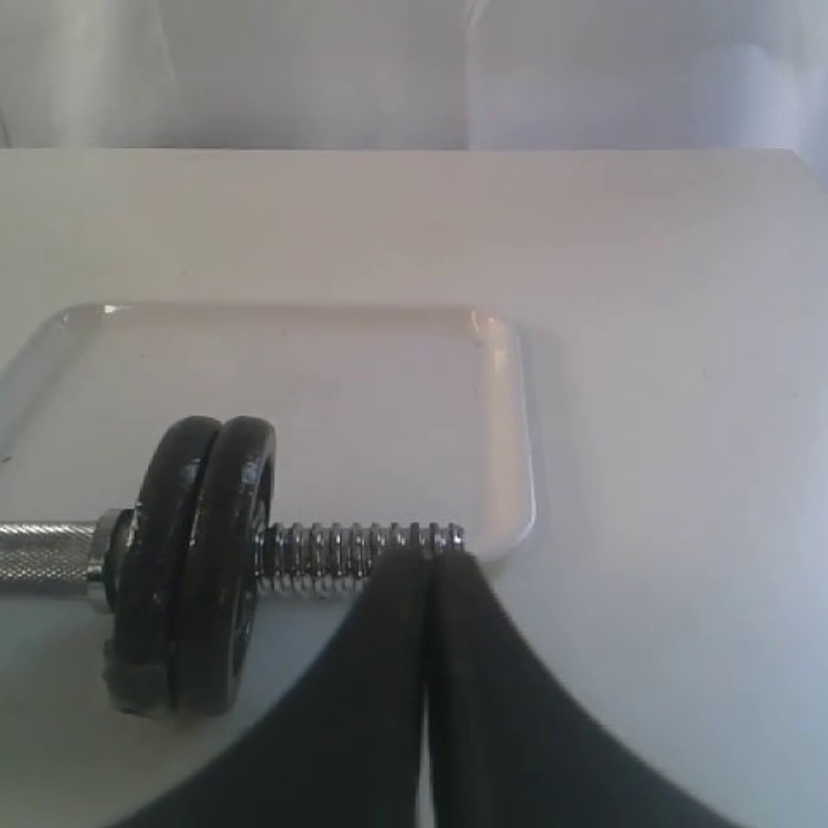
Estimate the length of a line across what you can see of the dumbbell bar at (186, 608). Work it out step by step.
Physical size ~ 6.0 cm
Opposite edges: (143, 482), (221, 711)
Size in pixels = sqrt((221 - 143)**2 + (711 - 482)**2) = 242 px
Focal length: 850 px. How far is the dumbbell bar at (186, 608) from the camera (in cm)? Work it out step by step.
Depth = focal length * physical size / size in pixels = 850 * 6.0 / 242 = 21.1 cm
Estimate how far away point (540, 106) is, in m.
0.626
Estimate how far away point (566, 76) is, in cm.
61.1
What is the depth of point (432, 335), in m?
0.414
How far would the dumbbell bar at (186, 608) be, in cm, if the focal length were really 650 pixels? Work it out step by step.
Depth = focal length * physical size / size in pixels = 650 * 6.0 / 242 = 16.1 cm
